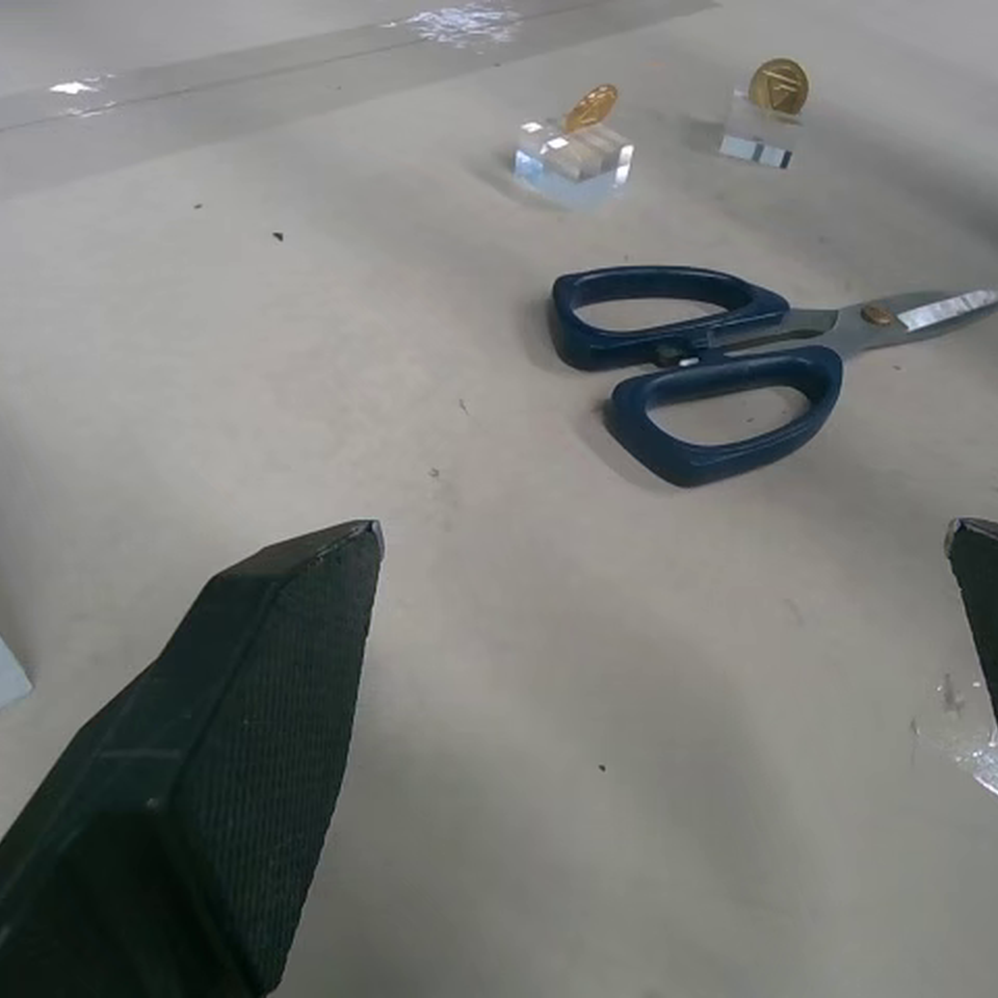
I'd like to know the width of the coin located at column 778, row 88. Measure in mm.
The breadth of the coin located at column 778, row 88 is about 21 millimeters.

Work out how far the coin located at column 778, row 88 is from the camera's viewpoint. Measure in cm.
The coin located at column 778, row 88 lies at roughly 30.9 centimeters from the camera.

